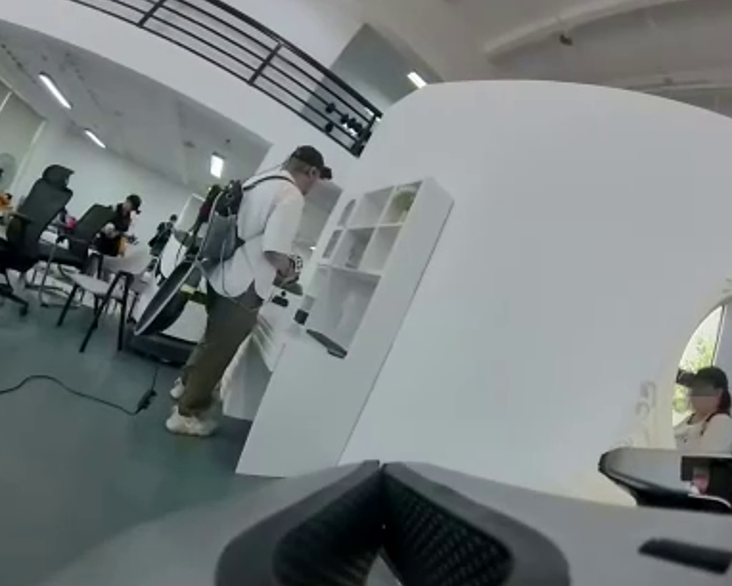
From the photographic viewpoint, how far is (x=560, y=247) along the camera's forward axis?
1048mm

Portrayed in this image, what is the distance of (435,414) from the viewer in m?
1.188

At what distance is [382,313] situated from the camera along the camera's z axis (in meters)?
1.576

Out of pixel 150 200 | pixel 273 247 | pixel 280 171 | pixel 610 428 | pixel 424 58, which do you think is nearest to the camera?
pixel 610 428

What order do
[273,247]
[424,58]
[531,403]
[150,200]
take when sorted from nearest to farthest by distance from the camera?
[531,403] < [273,247] < [424,58] < [150,200]

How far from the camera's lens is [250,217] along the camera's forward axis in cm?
132.6

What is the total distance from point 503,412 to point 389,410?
2.062ft

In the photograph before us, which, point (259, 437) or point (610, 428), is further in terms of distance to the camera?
point (259, 437)

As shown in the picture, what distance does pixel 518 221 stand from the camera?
1.280 metres

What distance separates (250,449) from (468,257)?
4.856 feet

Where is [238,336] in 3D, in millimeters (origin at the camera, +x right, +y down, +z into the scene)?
(-630, 205, 1355)

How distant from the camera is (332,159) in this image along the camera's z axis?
3466 mm

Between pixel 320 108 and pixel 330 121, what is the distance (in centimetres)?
28.5

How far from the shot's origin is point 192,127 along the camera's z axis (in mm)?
3209

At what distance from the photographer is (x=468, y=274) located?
1.399 meters

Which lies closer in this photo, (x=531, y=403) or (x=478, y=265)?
(x=531, y=403)

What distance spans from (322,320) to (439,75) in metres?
4.714

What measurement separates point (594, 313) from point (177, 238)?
2693 mm

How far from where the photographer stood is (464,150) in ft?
6.183

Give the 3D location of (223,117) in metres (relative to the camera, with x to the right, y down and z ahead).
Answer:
(-1.559, -1.943, 2.795)

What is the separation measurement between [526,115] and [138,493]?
9.053ft

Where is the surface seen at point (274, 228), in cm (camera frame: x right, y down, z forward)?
(-41.1, -29.4, 128.1)

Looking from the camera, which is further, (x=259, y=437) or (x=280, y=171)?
(x=280, y=171)
